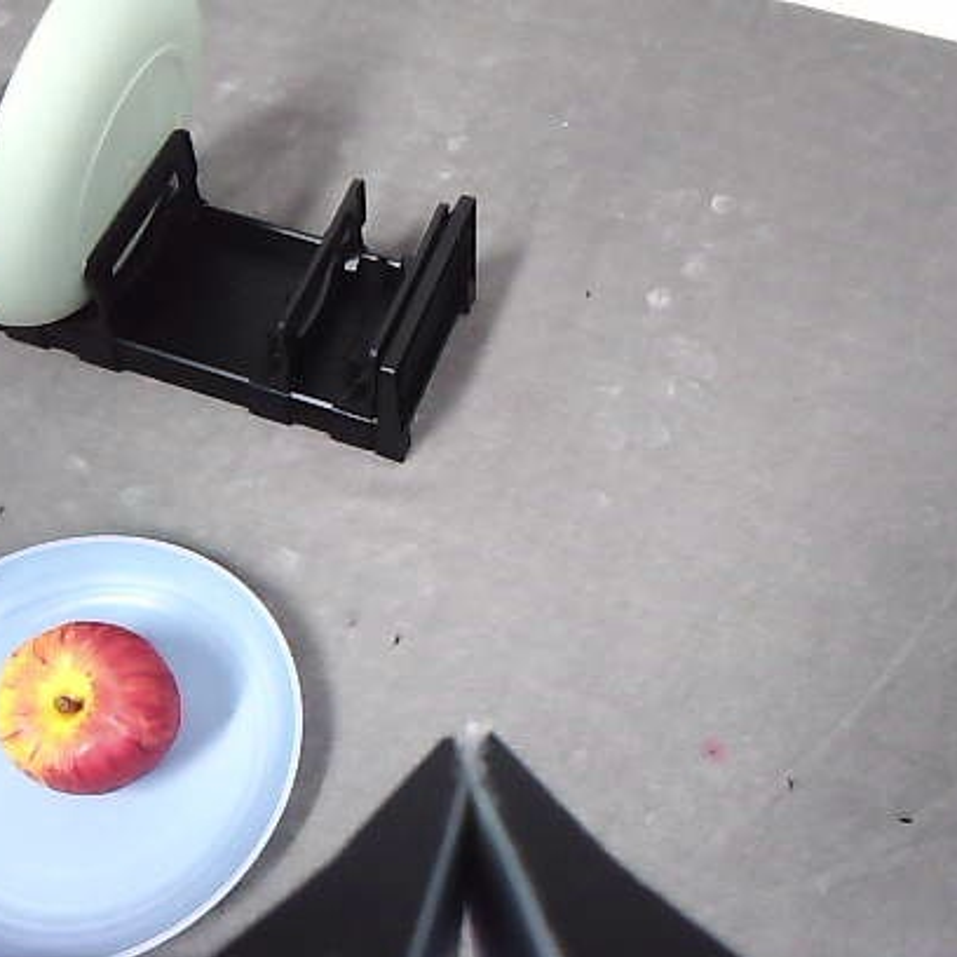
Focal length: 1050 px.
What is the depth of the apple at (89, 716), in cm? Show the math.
True span ≈ 7.2 cm
Edge pixels: (47, 631), (123, 784)
Span in the image = √((123 − 47)² + (784 − 631)²) = 171 px
Depth = focal length × true span / span in the image = 1050 × 7.2 / 171 = 44.2 cm
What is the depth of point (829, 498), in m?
0.56
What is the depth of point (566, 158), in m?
0.66
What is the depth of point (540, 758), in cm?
49.5
